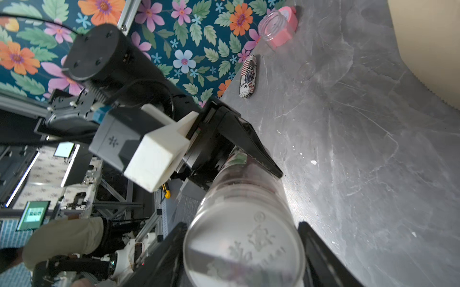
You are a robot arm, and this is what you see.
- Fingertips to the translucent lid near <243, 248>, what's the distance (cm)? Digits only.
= 1.9
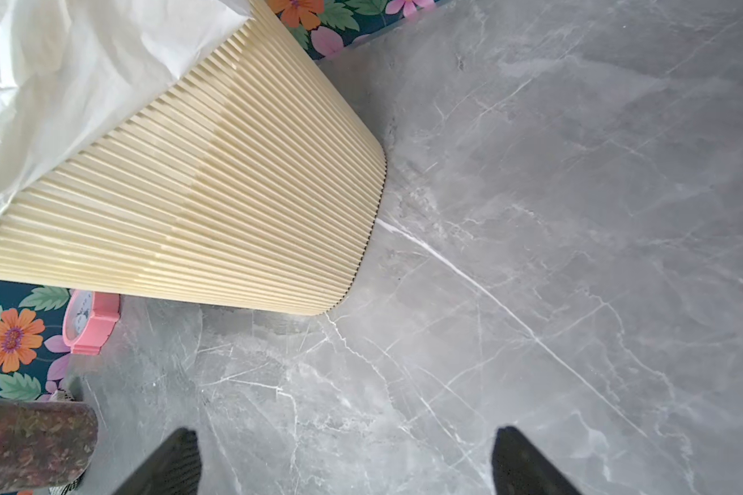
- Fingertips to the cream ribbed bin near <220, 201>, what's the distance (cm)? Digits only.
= 17.5
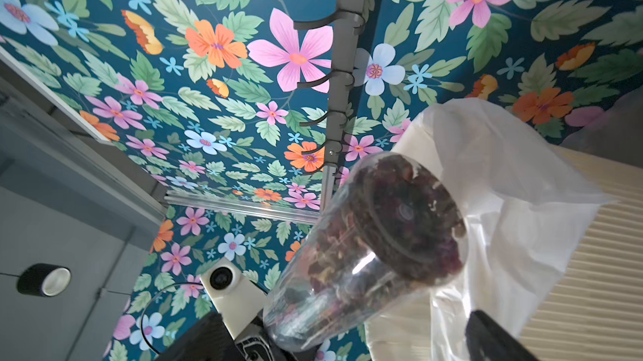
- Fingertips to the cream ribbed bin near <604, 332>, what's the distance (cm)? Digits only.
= 20.0
